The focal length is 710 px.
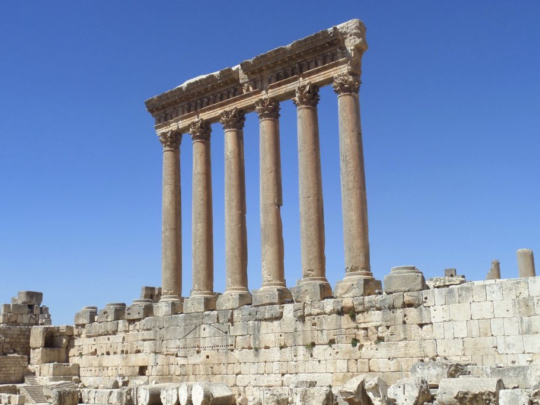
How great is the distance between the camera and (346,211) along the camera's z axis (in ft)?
74.7

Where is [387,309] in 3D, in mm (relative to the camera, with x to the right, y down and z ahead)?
(3403, 3111, 20767)

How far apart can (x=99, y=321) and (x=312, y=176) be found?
11.8m

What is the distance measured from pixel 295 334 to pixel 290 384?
1.84m

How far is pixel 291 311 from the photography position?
900 inches

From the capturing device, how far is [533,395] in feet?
46.9

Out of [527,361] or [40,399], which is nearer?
[527,361]

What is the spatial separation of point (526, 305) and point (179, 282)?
14170 mm

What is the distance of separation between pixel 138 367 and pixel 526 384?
16.3 metres

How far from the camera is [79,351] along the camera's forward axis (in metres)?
30.8

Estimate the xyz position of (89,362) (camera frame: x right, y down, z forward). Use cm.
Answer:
(-763, 673, 3004)

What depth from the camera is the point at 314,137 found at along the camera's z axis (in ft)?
80.4

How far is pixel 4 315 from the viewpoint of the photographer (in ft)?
117

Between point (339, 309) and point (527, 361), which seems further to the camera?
point (339, 309)

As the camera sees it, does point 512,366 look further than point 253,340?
No

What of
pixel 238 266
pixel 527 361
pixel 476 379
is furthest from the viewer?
pixel 238 266

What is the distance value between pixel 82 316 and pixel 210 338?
8363 mm

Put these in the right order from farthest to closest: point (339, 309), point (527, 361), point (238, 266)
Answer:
point (238, 266) → point (339, 309) → point (527, 361)

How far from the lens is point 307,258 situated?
77.4 ft

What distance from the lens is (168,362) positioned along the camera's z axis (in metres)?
26.4

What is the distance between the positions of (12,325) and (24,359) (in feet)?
10.3

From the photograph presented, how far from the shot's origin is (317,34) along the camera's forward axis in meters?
24.2

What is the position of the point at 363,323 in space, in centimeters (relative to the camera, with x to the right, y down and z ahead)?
(277, 357, 2117)
